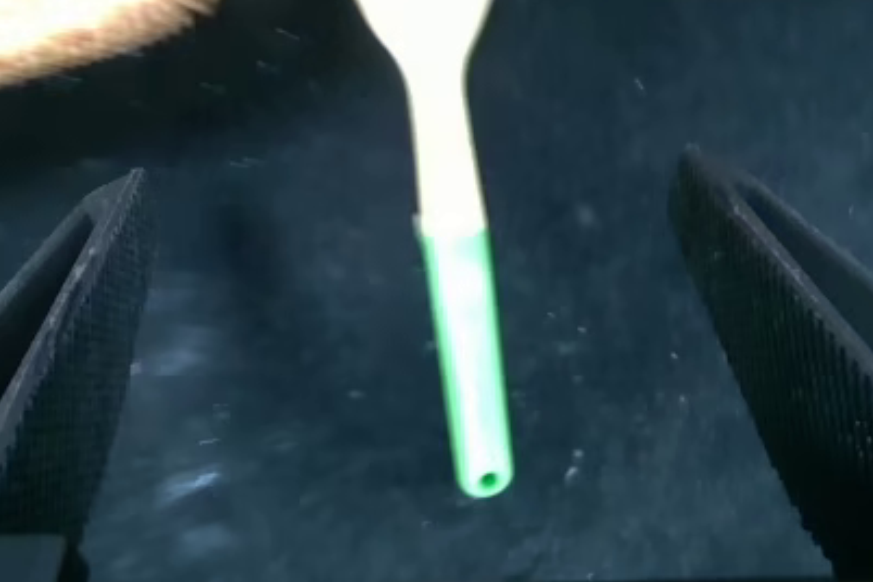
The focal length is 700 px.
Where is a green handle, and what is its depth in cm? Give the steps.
Position in the image: (452, 252)
Edges: (442, 368), (500, 359)
Size in the image = √((500 − 442)² + (368 − 359)²) = 59 px
Physical size ≈ 1.5 cm
Depth = focal length × physical size / size in the image = 700 × 1.5 / 59 = 17.8 cm
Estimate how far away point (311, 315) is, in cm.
17.4
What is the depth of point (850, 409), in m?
0.077
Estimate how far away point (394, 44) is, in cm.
15.6
